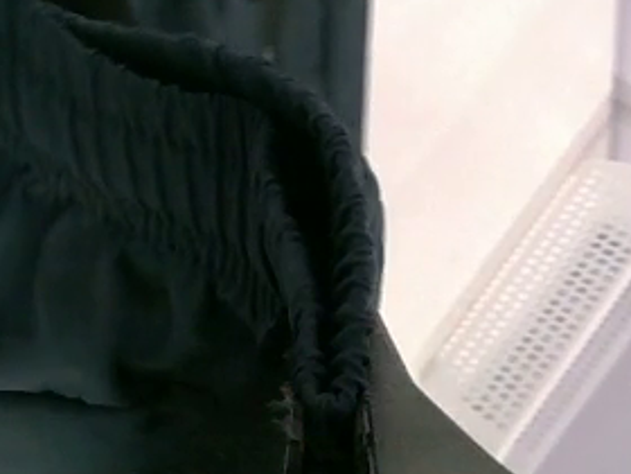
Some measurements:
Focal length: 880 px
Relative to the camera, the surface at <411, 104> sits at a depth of 510 millimetres.
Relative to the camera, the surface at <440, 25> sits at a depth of 486 millimetres.
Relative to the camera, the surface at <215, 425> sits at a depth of 95 millimetres.
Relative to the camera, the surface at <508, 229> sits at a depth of 779 millimetres.
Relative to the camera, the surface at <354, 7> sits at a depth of 398 millimetres.
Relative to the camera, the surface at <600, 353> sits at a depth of 993 millimetres.
